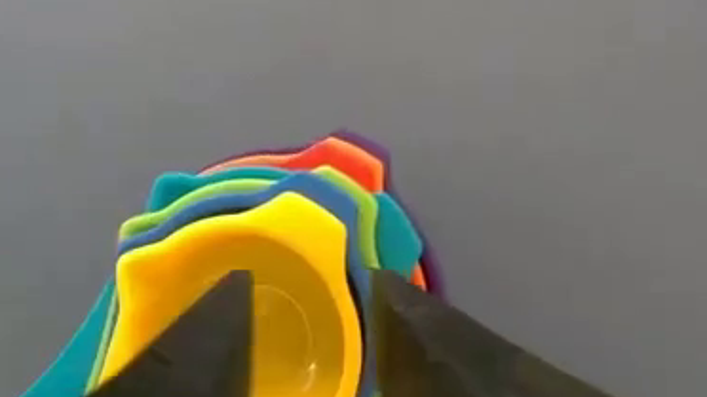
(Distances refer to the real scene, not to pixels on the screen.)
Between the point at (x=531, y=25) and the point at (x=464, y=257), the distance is 7.5 cm.
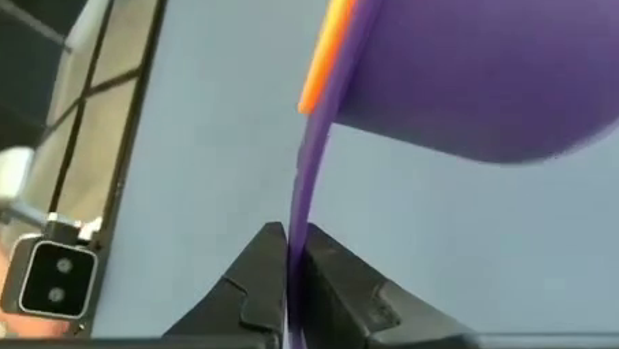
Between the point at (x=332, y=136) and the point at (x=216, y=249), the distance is 8.8 cm.
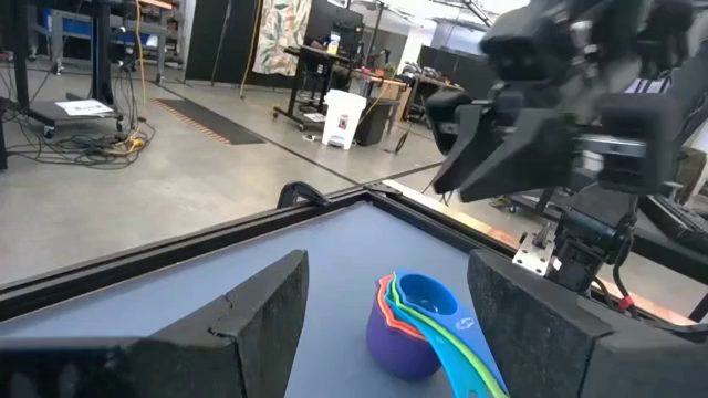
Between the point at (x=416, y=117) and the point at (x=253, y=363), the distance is 630.6 cm.
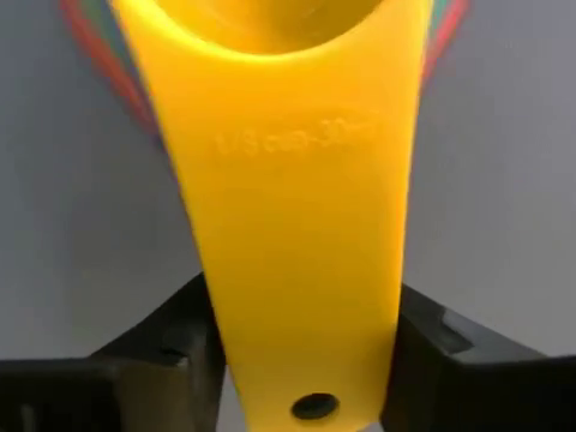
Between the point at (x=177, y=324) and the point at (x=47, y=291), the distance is 9.1 cm.
